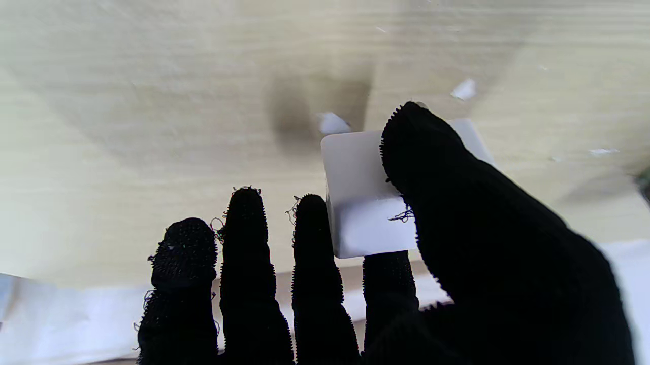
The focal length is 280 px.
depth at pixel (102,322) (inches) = 22
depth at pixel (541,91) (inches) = 7
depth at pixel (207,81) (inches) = 6
